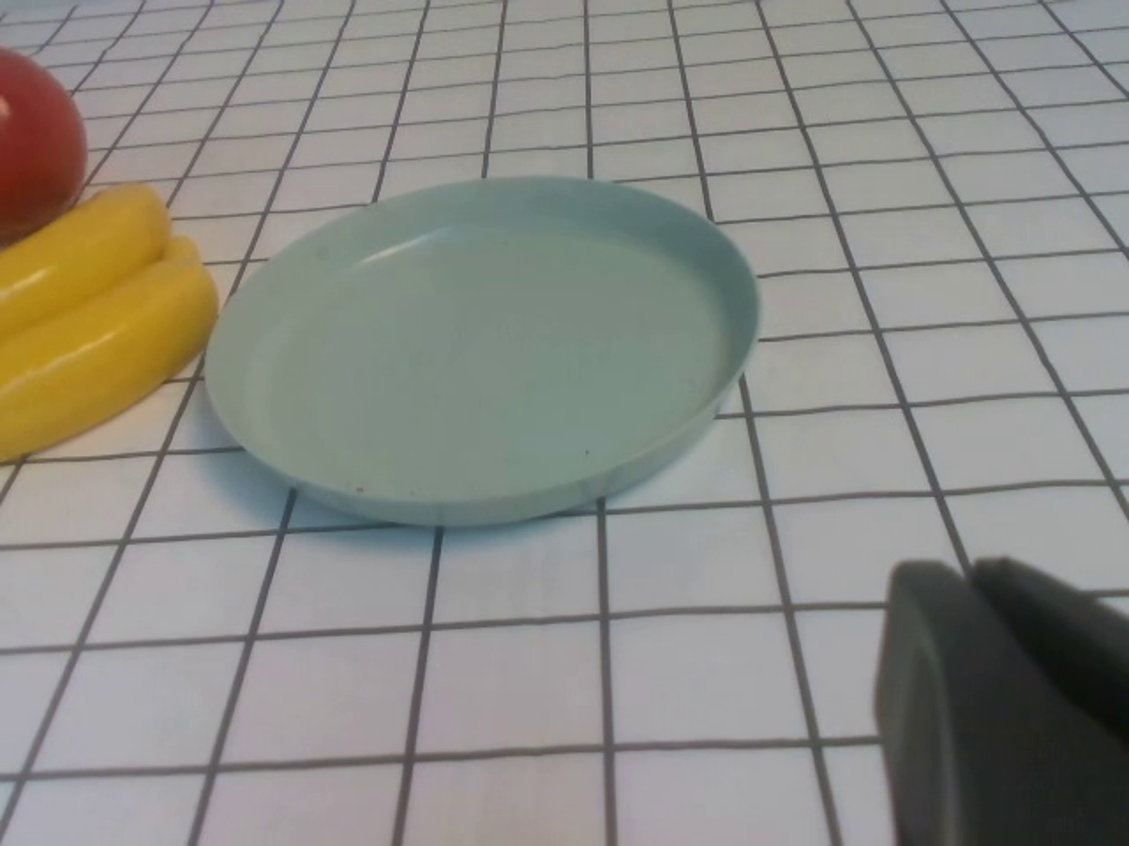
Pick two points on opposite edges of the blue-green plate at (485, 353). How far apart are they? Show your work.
Real size ≈ 18.7 cm
Edge pixels: (207, 352), (750, 352)
Size in the image = 750 - 207 = 543 px
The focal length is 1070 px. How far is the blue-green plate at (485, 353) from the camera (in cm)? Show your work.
Depth = focal length * real size / size in the image = 1070 * 18.7 / 543 = 36.8 cm
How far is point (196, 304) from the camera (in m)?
0.395
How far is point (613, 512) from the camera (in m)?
0.321
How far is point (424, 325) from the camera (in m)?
0.401
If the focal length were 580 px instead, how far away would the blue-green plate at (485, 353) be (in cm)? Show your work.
Depth = focal length * real size / size in the image = 580 * 18.7 / 543 = 20.0 cm
